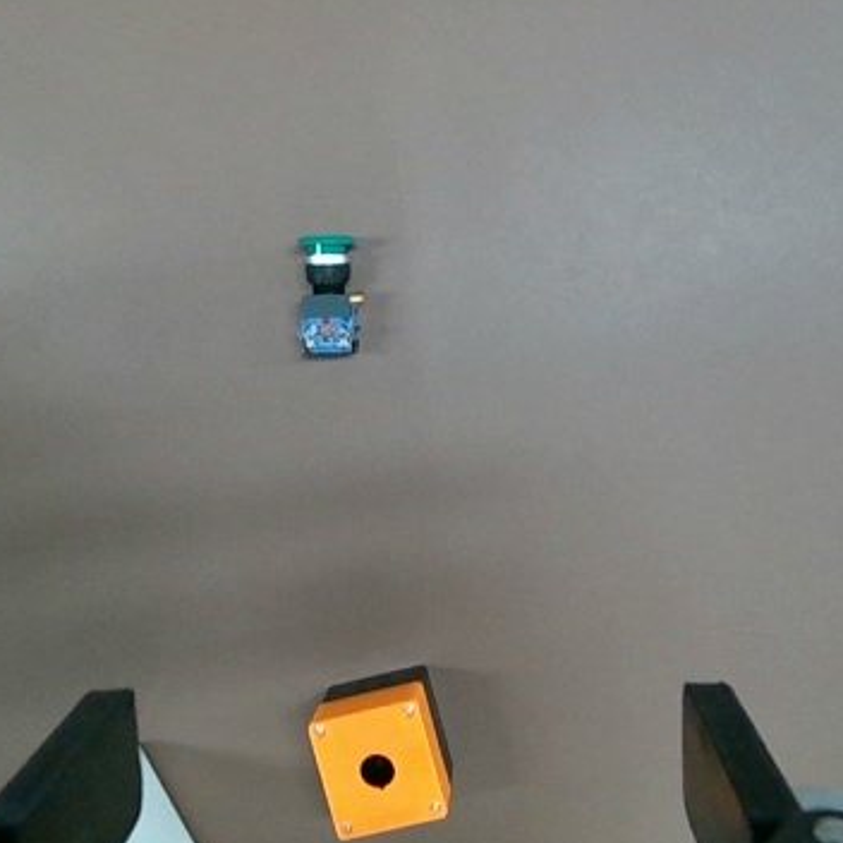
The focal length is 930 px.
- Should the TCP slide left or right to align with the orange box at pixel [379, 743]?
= left
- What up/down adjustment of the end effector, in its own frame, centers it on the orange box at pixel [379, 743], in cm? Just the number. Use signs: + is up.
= -22.2
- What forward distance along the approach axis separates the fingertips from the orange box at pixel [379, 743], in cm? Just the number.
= 38.9
